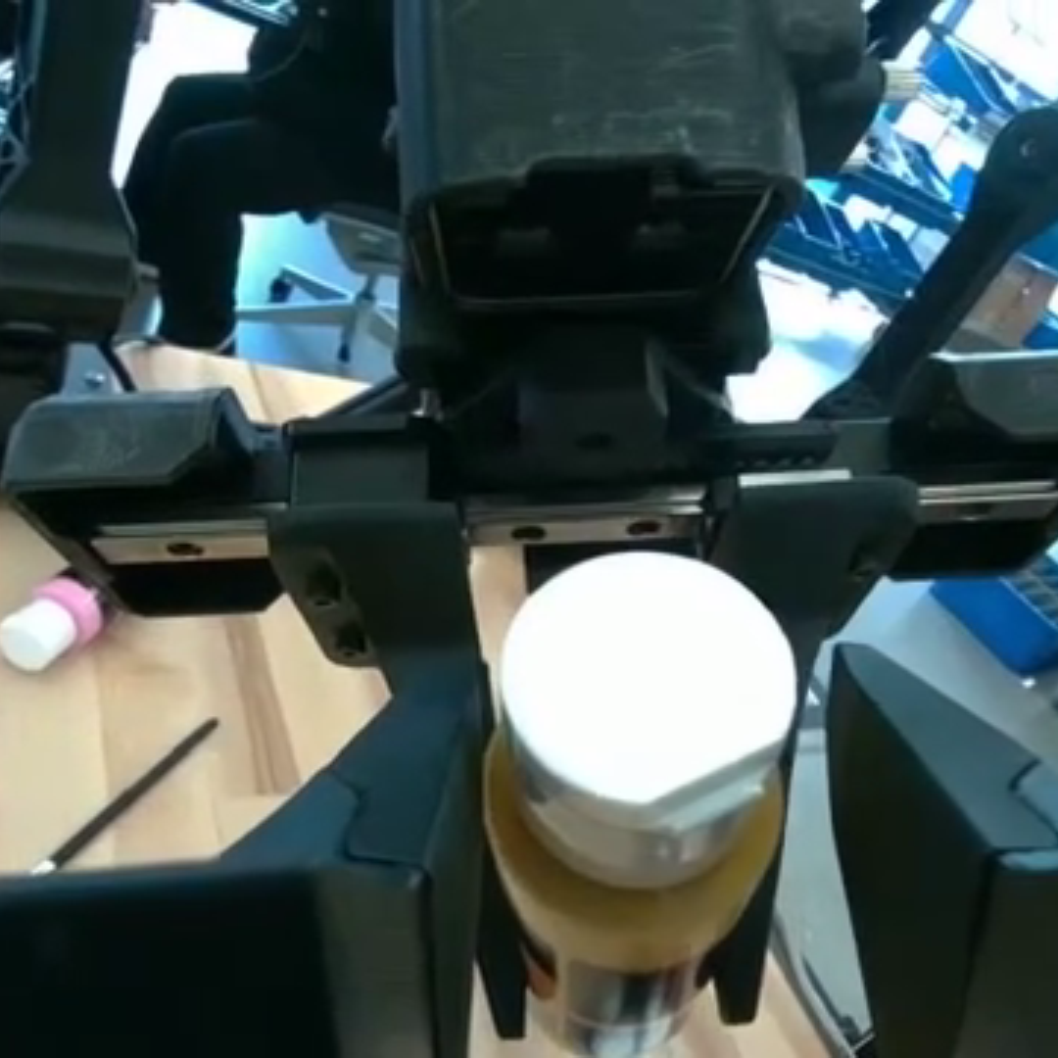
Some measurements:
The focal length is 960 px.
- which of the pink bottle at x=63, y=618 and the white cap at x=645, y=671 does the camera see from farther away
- The pink bottle lies farther out.
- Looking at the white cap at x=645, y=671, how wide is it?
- Somewhere near 2.5 cm.
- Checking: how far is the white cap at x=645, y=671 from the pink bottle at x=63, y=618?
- Roughly 42.8 cm in a straight line.
